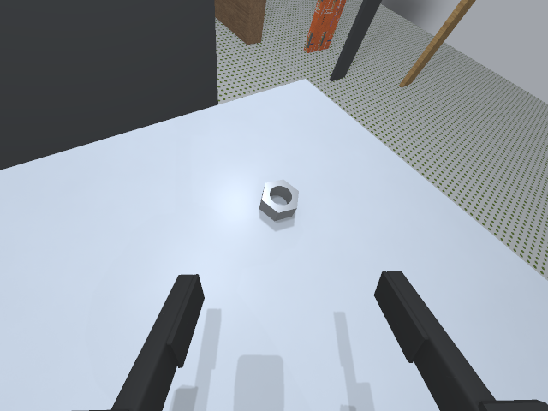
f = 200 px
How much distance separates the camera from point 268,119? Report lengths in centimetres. Roughly 30.8cm.
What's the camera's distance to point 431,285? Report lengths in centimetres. Point 431,285 sits about 22.7cm away.
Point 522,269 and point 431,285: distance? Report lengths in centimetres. Somewhere around 15.2cm.
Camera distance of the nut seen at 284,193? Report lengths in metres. About 0.236m from the camera.
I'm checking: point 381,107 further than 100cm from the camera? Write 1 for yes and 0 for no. 1
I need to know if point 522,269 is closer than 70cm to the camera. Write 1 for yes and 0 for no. 1
